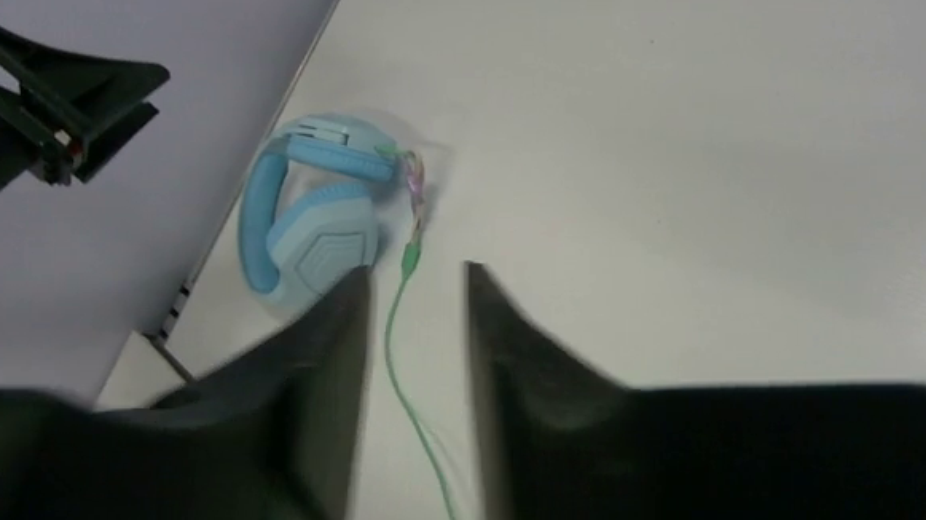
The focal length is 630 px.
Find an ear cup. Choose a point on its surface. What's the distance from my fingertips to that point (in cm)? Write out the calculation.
Where the fingertips would meet: pixel (417, 278), depth ≈ 14.9 cm
Ear cup: pixel (325, 235), depth ≈ 53.3 cm
Forward = object depth − fingertip depth = 53.3 − 14.9 = 38.4 cm
Right of the fingertips ≈ -9.1 cm
Down from the fingertips ≈ 1.4 cm
Total distance = √(forward² + right² + down²) = √(38.4² + (-9.1)² + 1.4²) = 39.5 cm
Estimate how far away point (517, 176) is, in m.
0.528
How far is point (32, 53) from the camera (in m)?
0.399
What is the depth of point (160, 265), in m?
0.799
